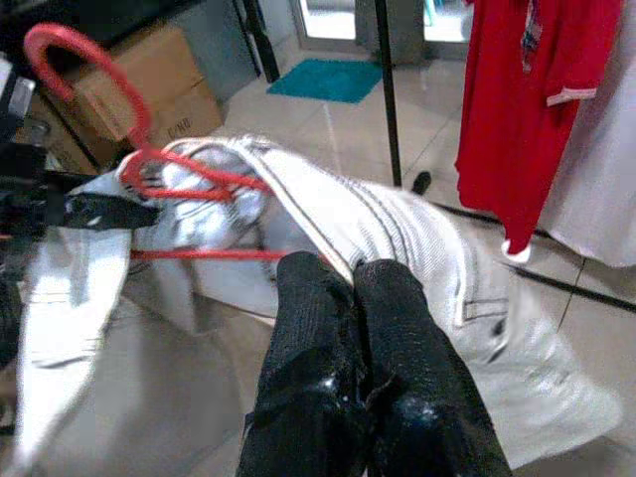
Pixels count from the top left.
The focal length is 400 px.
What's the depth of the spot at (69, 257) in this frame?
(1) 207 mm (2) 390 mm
1

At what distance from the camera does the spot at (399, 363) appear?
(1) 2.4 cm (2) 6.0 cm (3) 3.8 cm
2

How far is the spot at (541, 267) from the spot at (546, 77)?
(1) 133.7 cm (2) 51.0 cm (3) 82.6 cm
2

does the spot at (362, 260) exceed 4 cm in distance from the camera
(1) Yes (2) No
1

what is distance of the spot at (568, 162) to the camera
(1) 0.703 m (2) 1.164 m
1

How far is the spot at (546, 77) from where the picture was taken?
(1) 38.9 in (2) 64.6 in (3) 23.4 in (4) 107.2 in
3

